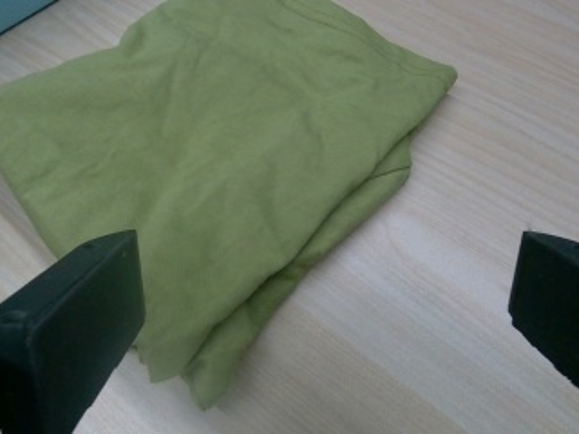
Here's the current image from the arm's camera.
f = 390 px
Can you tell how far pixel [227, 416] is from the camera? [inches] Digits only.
6.4

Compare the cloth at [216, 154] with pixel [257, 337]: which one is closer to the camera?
pixel [257, 337]

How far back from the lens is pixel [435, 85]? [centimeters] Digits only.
23.1

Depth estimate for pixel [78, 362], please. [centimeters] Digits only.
6.6

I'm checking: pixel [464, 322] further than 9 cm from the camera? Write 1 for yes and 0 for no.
1

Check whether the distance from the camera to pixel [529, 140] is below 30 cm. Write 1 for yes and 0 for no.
1

